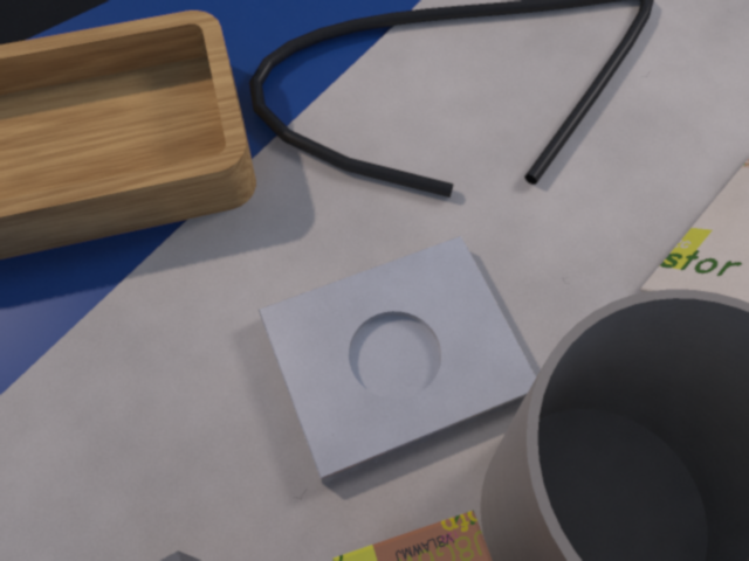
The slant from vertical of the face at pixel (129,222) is 0°.
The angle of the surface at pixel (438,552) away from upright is 90°.
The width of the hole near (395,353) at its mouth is 34 mm.
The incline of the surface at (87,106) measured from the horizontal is 0°.
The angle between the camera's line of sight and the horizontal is 64°.
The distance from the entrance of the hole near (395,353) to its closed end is 4 mm.
